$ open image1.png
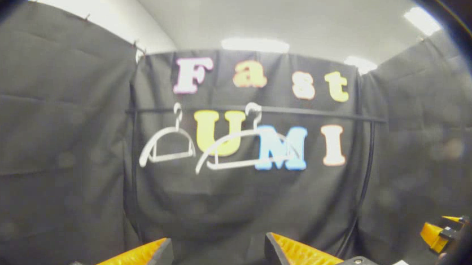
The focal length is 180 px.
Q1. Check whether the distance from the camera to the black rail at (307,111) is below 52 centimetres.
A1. no

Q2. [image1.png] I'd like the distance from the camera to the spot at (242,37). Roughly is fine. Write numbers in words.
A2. two hundred seventy-five centimetres

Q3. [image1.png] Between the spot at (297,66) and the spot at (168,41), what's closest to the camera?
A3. the spot at (297,66)

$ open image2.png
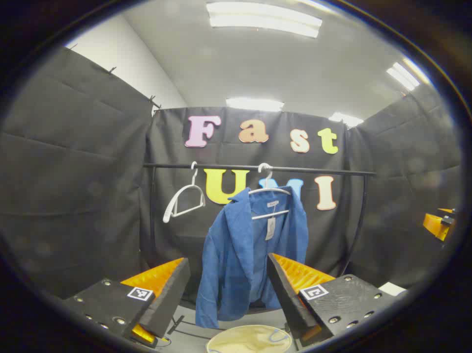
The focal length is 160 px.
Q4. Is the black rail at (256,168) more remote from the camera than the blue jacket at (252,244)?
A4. yes

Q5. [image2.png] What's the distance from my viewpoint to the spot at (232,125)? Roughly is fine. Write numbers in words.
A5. one hundred twenty-three centimetres

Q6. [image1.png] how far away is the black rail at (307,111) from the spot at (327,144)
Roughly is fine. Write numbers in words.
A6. twenty-nine centimetres

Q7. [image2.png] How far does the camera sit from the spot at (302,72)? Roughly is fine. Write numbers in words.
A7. one hundred seventy-three centimetres

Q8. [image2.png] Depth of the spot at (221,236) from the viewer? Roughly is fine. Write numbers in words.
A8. forty centimetres

